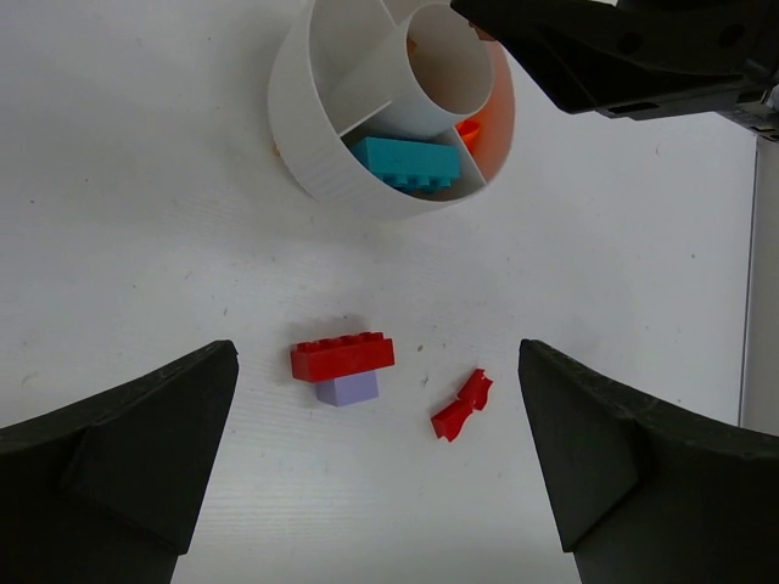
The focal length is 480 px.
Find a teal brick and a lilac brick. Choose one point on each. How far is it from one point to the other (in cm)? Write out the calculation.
Teal brick: pixel (408, 164), depth: about 27.2 cm
Lilac brick: pixel (349, 391), depth: about 31.5 cm
Offset across the image: about 14.3 cm
Depth offset = 31.5 - 27.2 = 4.3 cm
Total distance = sqrt(offset across the image^2 + depth offset^2) = sqrt(14.3^2 + 4.3^2) = 14.9 cm
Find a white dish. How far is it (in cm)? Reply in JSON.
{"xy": [304, 134], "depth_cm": 26.3}
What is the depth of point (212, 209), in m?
0.30
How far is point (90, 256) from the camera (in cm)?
26.5
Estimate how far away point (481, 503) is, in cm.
41.0
